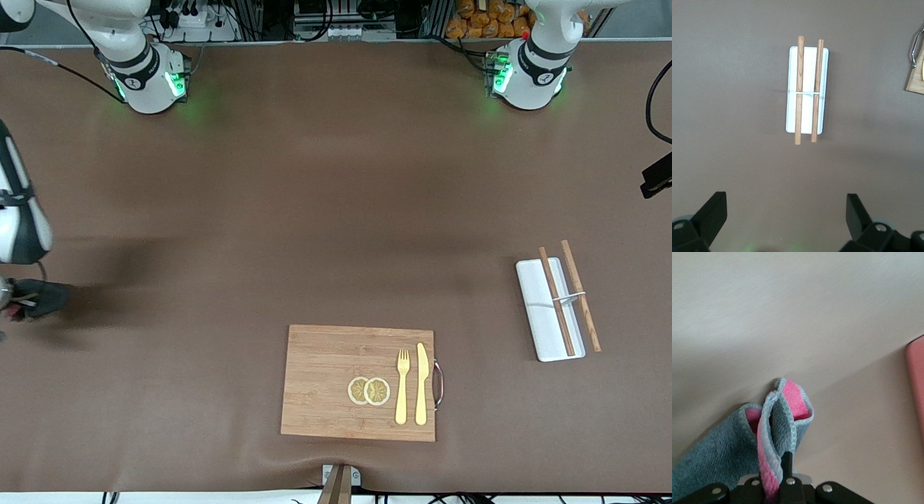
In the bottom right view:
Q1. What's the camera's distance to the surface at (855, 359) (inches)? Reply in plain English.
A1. From the viewpoint of this photo, the surface at (855, 359) is 9.1 inches away.

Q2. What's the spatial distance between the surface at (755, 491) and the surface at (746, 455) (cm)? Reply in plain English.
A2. The surface at (755, 491) and the surface at (746, 455) are 6.6 centimetres apart.

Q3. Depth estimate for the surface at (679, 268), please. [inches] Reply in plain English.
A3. The depth of the surface at (679, 268) is 6.2 inches.

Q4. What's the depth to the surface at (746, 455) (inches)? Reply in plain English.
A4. In this image, the depth of the surface at (746, 455) is roughly 6.7 inches.

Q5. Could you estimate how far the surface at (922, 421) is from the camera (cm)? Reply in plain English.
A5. The distance between the lens and the surface at (922, 421) is 26.8 centimetres.

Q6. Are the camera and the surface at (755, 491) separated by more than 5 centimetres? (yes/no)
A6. Yes.

